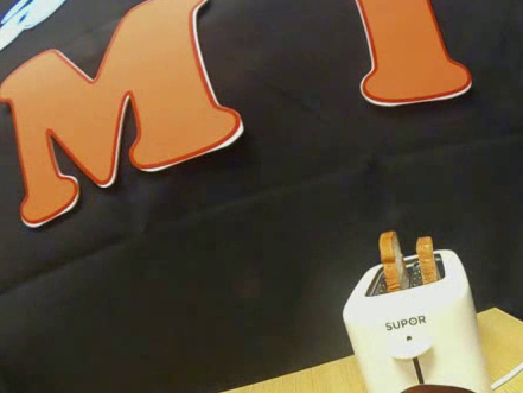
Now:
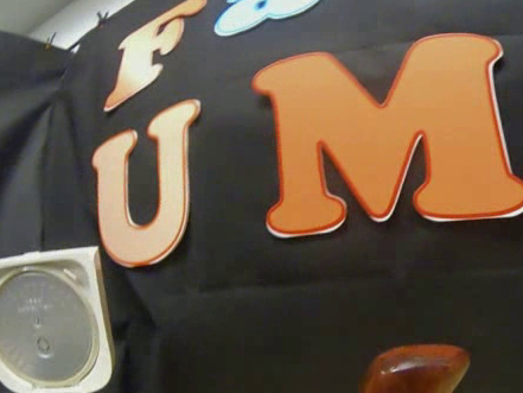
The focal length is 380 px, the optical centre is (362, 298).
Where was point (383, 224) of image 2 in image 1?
[111, 189]
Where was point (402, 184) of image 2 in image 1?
[119, 146]
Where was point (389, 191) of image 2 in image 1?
[109, 156]
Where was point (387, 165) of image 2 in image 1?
[103, 133]
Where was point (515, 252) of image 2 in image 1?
[247, 180]
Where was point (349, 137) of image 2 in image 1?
[69, 117]
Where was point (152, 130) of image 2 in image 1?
out of view
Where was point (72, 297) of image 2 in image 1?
out of view
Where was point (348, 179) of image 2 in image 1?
[74, 157]
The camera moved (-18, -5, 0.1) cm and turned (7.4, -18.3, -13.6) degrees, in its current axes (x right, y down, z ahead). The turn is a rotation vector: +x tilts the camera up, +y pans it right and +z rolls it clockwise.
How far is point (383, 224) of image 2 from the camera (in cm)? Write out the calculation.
In image 1: (111, 189)
Lens distortion: too large to triangulate
Estimated depth ~ 51.2 cm
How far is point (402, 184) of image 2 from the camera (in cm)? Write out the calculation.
In image 1: (119, 146)
Lens distortion: too large to triangulate
Estimated depth ~ 49.2 cm
